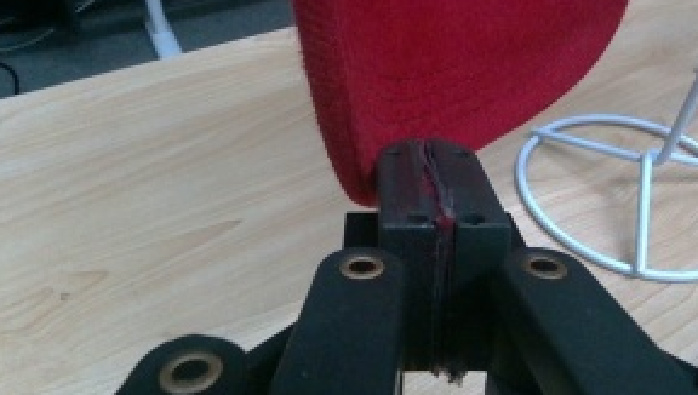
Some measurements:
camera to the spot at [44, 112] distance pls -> 375 mm
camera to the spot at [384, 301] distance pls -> 68 mm
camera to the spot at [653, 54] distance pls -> 423 mm
